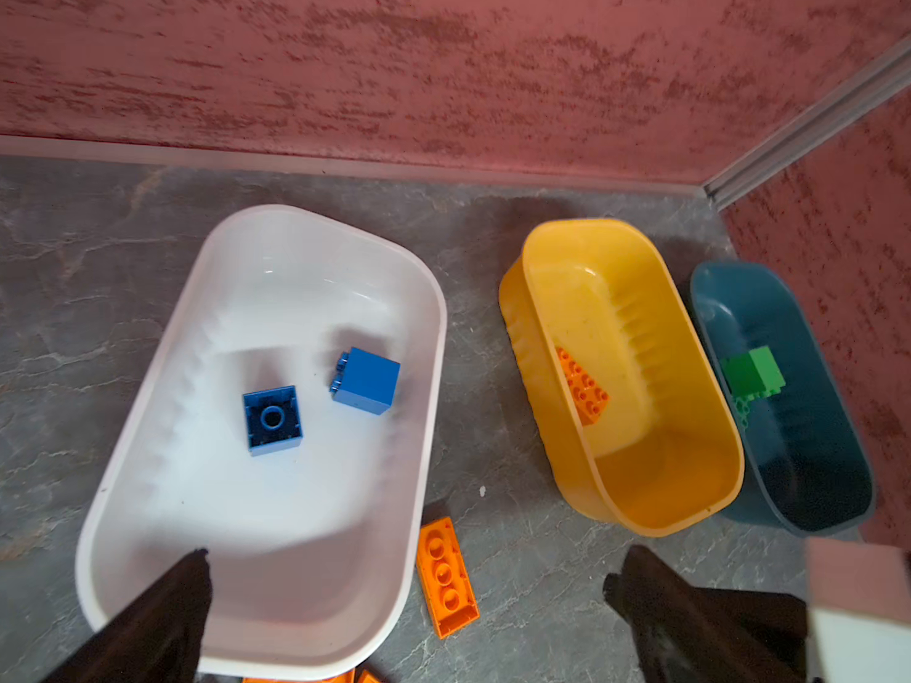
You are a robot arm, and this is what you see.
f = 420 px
Would a small pan to the left move the white tub near (303, 520) closer to the edge of the picture? Format: JSON
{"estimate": "no"}
Measured horizontally, which side edge of the photo is a longer distance from the white tub near (303, 520): right or left? Format: JSON
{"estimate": "right"}
